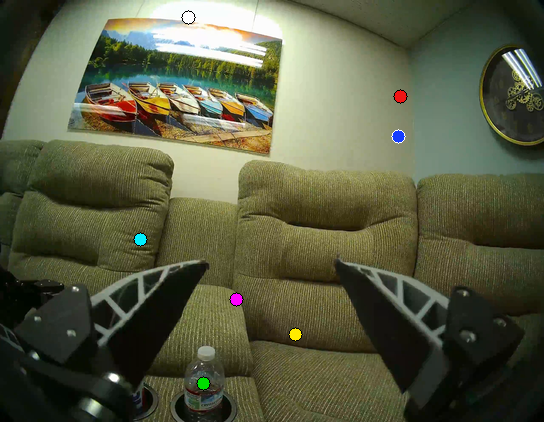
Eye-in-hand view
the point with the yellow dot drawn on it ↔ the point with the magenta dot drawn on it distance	9 in
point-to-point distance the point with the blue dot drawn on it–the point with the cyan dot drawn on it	68 in
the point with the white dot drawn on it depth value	43 in
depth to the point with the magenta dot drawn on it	24 in
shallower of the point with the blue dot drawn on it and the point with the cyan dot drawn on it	The point with the cyan dot drawn on it
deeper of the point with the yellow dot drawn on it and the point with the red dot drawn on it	The point with the red dot drawn on it
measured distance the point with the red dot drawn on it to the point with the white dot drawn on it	64 in
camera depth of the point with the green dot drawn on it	10 in
